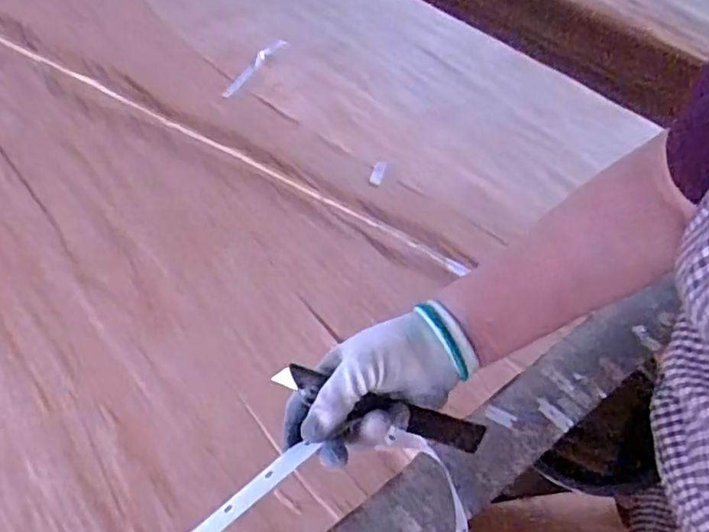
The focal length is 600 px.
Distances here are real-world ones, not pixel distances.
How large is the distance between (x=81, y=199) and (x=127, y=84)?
1.017 ft

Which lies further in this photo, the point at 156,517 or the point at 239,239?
the point at 239,239

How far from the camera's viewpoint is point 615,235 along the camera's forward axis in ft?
1.42

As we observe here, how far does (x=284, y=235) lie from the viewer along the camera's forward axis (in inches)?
28.11

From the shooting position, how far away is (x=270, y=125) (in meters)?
0.89

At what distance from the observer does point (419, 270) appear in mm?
681

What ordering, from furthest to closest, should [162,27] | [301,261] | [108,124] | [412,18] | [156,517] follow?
[412,18]
[162,27]
[108,124]
[301,261]
[156,517]

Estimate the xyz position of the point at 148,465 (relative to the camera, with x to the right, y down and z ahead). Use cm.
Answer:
(-17.2, 16.7, 50.2)

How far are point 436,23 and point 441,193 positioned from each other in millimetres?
776

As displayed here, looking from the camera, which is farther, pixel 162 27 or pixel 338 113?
pixel 162 27

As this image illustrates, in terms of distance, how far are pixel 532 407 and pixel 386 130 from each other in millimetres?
503

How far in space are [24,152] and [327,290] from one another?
470 millimetres

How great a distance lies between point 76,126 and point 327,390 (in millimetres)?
650

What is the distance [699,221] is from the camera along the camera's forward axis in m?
0.34

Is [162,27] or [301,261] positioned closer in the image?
[301,261]

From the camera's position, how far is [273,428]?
536 millimetres

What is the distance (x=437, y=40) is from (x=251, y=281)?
34.04 inches

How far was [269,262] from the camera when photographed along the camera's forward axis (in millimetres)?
684

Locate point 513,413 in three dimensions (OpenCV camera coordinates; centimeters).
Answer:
(14.7, 13.6, 55.3)

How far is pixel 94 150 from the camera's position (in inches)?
31.95

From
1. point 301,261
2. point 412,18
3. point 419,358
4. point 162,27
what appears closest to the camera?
point 419,358

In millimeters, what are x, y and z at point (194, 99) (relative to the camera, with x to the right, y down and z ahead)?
(-261, -271, 979)

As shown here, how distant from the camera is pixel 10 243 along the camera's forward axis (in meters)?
0.70
